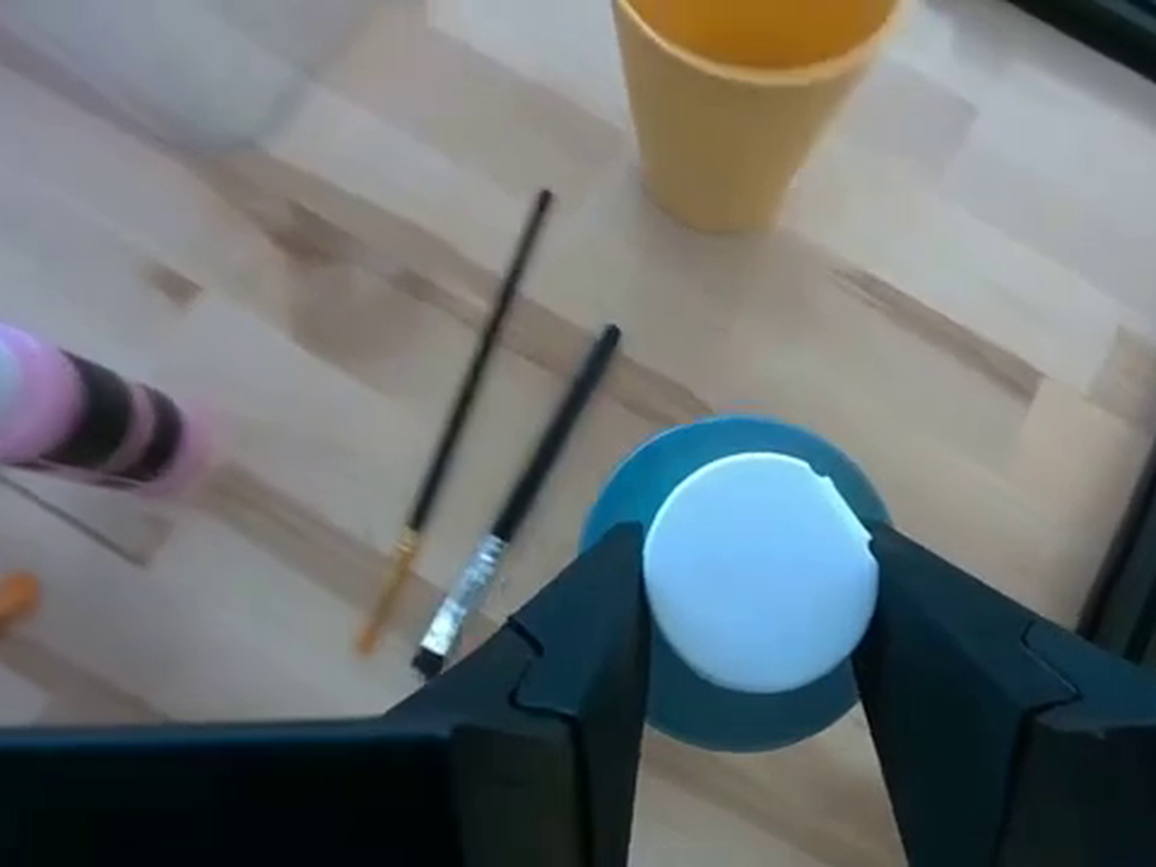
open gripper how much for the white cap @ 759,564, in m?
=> About 0.025m.
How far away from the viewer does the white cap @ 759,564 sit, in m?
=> About 0.089m.
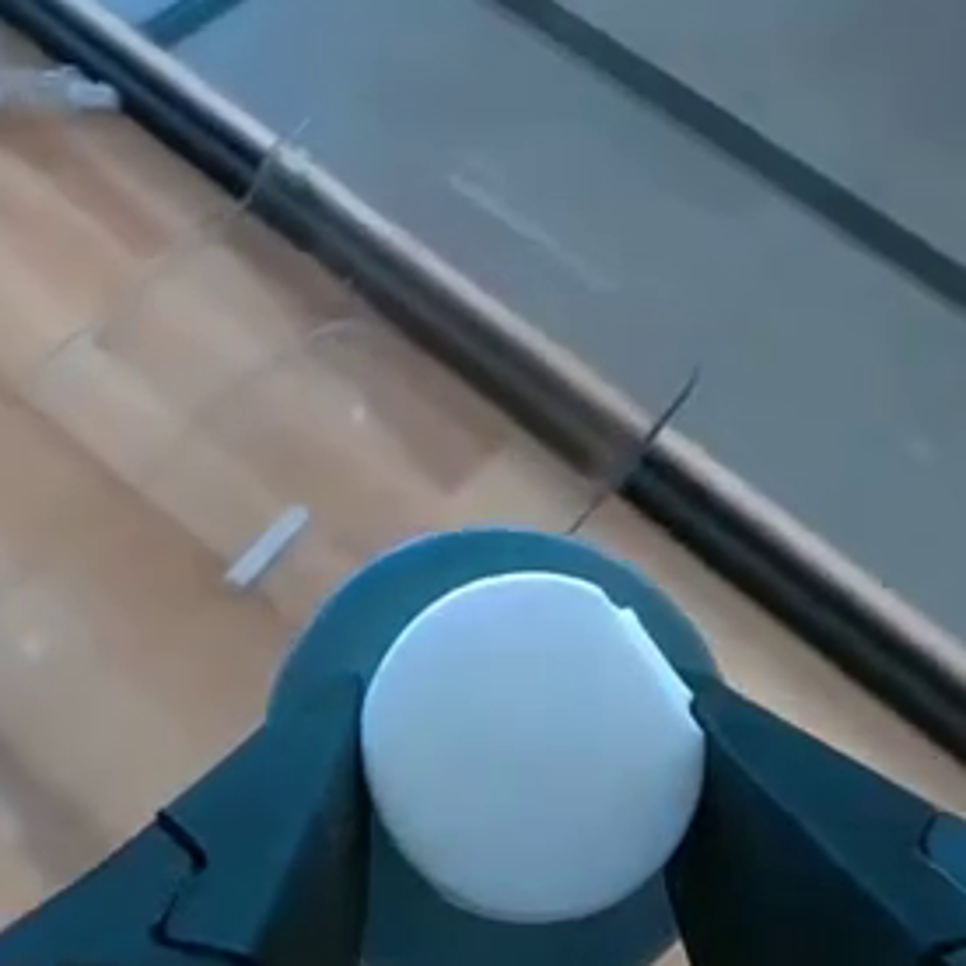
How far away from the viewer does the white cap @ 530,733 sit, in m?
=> About 0.089m.
